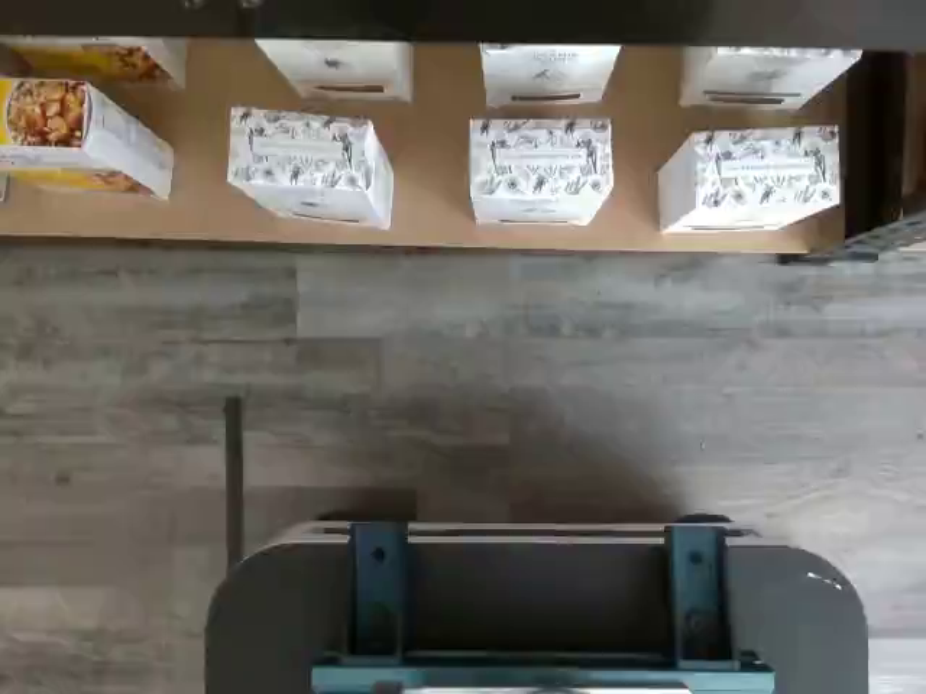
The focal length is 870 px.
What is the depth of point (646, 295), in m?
1.004
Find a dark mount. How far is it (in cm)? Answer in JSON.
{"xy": [536, 606], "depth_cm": 67.7}
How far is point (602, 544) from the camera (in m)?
0.678
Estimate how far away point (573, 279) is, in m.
1.008
